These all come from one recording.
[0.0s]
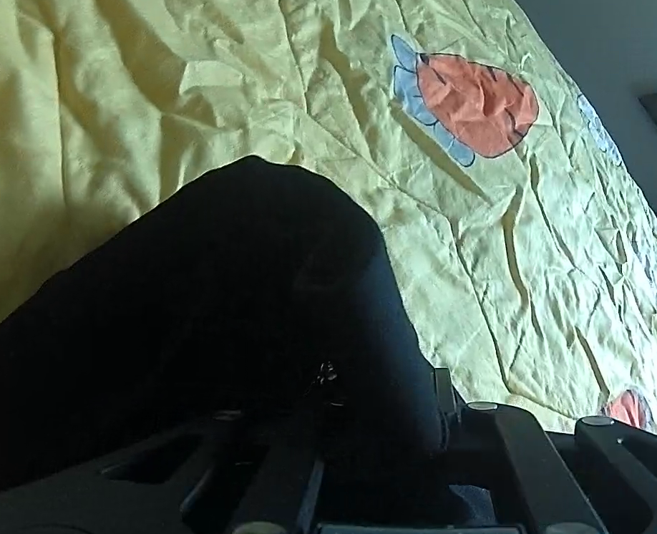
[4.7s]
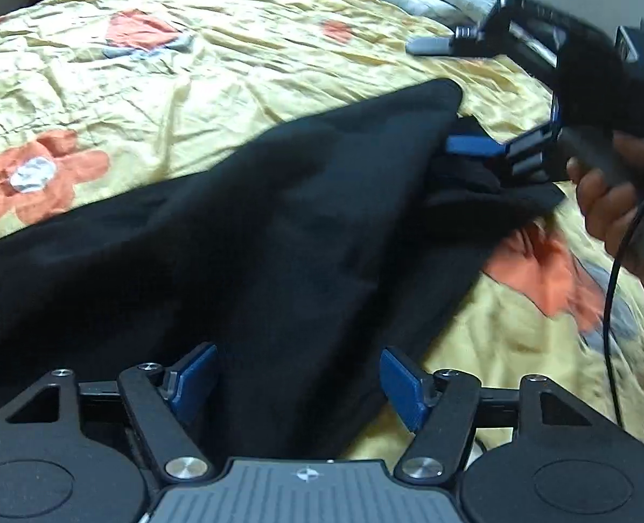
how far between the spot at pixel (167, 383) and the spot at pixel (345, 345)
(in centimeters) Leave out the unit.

8.9

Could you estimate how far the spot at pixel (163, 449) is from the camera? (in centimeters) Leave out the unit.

6.4

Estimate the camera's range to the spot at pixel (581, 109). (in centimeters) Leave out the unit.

19.5

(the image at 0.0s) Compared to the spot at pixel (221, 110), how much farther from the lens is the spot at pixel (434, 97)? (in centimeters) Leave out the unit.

12.6

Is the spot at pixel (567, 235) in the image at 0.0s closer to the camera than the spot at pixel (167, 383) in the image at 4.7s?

No

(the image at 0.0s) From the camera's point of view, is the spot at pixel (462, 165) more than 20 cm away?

Yes

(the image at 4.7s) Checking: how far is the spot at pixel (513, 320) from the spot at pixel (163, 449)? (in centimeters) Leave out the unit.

19.5

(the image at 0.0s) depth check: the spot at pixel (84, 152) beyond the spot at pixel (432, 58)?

No

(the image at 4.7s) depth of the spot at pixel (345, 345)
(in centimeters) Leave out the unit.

17.0

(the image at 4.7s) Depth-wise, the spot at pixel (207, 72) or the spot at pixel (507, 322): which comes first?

spot at pixel (507, 322)

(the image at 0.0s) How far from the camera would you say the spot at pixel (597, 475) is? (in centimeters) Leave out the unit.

7.6

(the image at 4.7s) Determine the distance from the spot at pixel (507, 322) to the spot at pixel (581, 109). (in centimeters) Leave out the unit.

13.8

